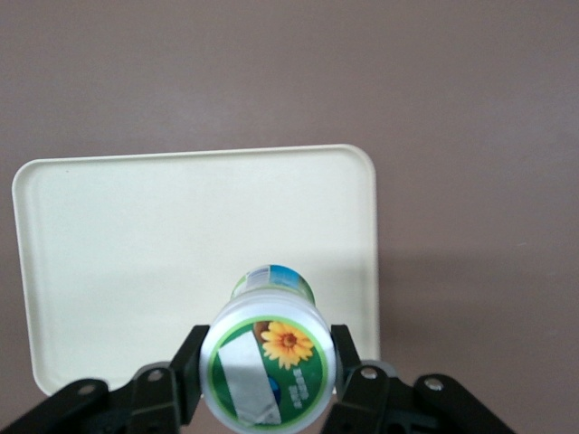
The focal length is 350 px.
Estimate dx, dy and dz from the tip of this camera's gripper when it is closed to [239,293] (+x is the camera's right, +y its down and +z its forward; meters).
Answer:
(-0.015, -0.019, 0.005)

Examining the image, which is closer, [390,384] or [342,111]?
[390,384]

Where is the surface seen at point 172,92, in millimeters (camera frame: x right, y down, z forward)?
(-129, -133, 369)

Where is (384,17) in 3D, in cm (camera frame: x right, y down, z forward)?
(9.4, -20.6, 35.6)

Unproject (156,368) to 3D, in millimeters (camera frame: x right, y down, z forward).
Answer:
(-43, 47, 108)

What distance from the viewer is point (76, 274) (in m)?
0.387

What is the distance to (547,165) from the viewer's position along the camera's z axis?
14.31 inches

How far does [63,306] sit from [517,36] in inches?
22.39

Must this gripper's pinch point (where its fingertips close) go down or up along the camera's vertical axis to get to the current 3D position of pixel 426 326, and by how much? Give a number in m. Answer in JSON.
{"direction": "down", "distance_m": 0.067}

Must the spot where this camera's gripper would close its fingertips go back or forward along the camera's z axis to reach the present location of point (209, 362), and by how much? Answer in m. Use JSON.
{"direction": "back", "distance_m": 0.027}

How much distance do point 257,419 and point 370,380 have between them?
5.5 cm

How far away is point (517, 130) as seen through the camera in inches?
14.22

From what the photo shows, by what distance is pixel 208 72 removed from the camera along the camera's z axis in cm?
36.6

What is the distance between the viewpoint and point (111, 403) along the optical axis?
0.100 metres

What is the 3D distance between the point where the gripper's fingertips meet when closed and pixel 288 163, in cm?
24.2

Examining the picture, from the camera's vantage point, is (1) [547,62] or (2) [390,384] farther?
(1) [547,62]

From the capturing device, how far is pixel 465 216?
1.216 feet

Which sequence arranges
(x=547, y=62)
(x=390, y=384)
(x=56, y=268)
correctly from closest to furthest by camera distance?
1. (x=390, y=384)
2. (x=547, y=62)
3. (x=56, y=268)

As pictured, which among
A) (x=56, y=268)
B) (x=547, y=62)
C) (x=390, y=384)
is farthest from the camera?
(x=56, y=268)

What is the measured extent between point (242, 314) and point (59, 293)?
361 mm

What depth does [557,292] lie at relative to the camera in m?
0.375

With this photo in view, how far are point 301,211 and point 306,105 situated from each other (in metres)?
0.111

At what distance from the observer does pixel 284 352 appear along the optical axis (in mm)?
129

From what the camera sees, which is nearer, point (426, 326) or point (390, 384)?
point (390, 384)

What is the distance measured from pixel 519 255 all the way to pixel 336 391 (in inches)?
13.26

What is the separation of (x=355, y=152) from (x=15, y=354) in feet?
1.471

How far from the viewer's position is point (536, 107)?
0.359 meters
